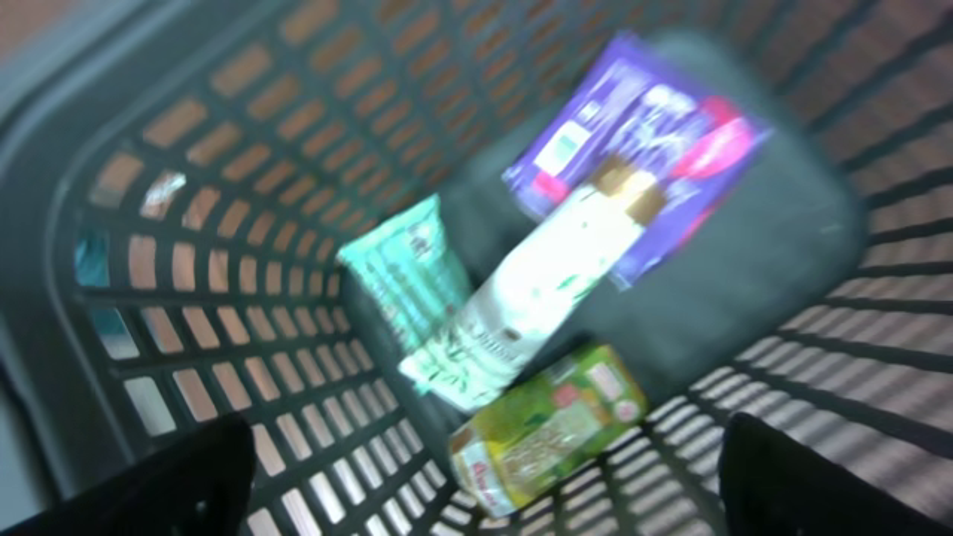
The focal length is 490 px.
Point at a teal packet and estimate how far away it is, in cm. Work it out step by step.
Location: (402, 261)
Opposite edges: (384, 221), (445, 322)
Size in the image = sqrt((445 - 384)**2 + (322 - 221)**2) = 118 px
Physical size ~ 8.9 cm
Distance = focal length * physical size / size in the image = 490 * 8.9 / 118 = 37.0 cm
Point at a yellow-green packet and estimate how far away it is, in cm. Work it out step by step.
Location: (527, 439)
Opposite edges: (462, 485), (629, 373)
Size in the image = sqrt((629 - 462)**2 + (485 - 373)**2) = 201 px
Physical size ~ 13.3 cm
Distance = focal length * physical size / size in the image = 490 * 13.3 / 201 = 32.4 cm
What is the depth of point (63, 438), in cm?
16.0
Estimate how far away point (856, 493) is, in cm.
6.3
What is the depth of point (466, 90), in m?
0.288
